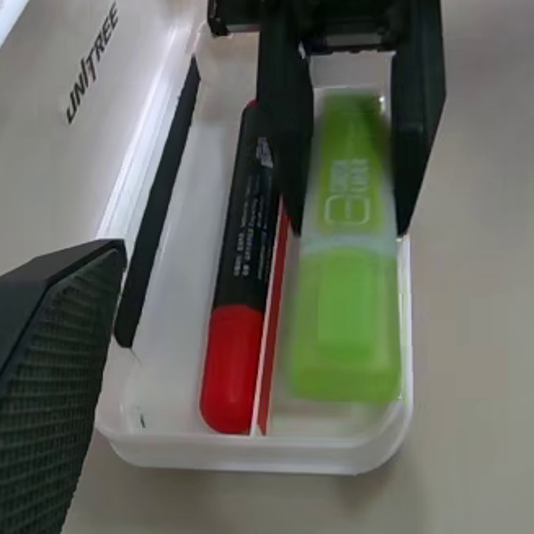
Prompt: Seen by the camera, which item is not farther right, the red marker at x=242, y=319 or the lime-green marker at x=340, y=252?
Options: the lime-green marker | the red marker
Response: the red marker

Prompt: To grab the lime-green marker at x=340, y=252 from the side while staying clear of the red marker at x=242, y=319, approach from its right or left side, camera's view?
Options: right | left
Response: right

